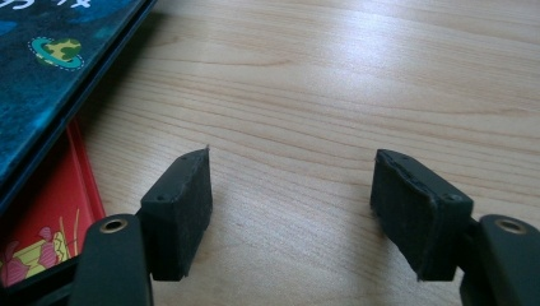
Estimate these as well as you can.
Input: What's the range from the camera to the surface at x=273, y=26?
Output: Approximately 161 millimeters.
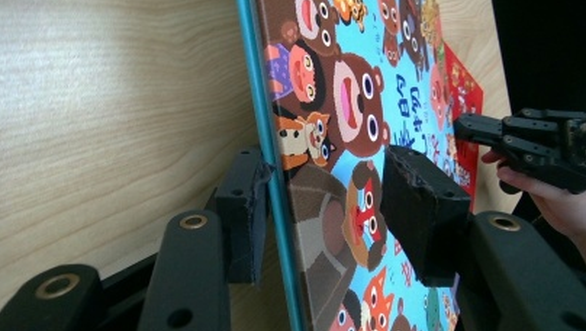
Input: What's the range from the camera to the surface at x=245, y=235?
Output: Approximately 77 millimeters.
